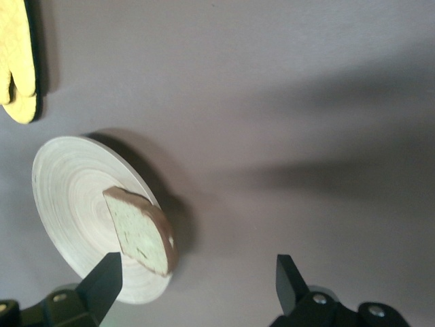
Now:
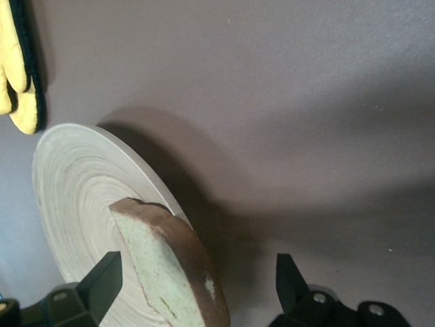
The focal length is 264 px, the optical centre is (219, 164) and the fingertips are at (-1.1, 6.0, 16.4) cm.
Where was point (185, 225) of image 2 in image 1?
[160, 211]
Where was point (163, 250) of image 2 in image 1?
[147, 223]
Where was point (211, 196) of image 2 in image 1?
[171, 192]
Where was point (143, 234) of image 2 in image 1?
[133, 213]
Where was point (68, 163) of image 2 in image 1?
[68, 158]
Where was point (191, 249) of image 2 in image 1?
[163, 224]
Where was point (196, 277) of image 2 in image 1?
[165, 237]
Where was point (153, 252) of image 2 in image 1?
[139, 223]
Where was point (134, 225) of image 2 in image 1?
[126, 207]
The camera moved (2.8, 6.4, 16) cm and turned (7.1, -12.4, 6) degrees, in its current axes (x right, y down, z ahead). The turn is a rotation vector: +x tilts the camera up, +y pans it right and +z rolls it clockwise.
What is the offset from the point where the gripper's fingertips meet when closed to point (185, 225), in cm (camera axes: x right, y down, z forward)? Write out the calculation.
Same point in image 1: (160, 211)
Lens distortion: small
With the camera's turn undone = (160, 211) rotated by (-7.1, 12.4, -6) degrees = (224, 247)
Parallax in x = 224 - 185 = 39 px
Pixels from centre = 224 - 219 = 5 px
Depth = (focal length * move right - pixels from centre * move ahead) / parallax = (264 * 2.8 - 5 * 16) / 39 = (739.2 - 80) / 39 = 659.2 / 39 = 16.9 cm
Right of the camera = (x - centre x) * depth / focal length = (185 - 219) * 16.9 / 264 = -2.2 cm
Down from the camera = (y - centre y) * depth / focal length = (225 - 164) * 16.9 / 264 = 3.9 cm
Offset = (right, down, depth) - fingertips = (-2.2, 3.9, 16.9) - (-1.1, 6.0, 16.4) = (-1.1, -2.1, 0.5) cm
Would closing now pinch that exact spot? no
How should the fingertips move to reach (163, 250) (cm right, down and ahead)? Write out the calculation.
Same point in image 1: (147, 223)
Lens distortion: small
With the camera's turn undone = (147, 223) rotated by (-7.1, 12.4, -6) degrees = (213, 260)
Parallax in x = 213 - 163 = 50 px
Pixels from centre = 213 - 219 = -6 px
Depth = (focal length * move right - pixels from centre * move ahead) / parallax = (264 * 2.8 - (-6) * 16) / 50 = (739.2 - (-96)) / 50 = 835.2 / 50 = 16.7 cm
Right of the camera = (x - centre x) * depth / focal length = (163 - 219) * 16.7 / 264 = -3.5 cm
Down from the camera = (y - centre y) * depth / focal length = (250 - 164) * 16.7 / 264 = 5.4 cm
Offset = (right, down, depth) - fingertips = (-3.5, 5.4, 16.7) - (-1.1, 6.0, 16.4) = (-2.4, -0.6, 0.3) cm
Would closing now pinch that exact spot? maybe
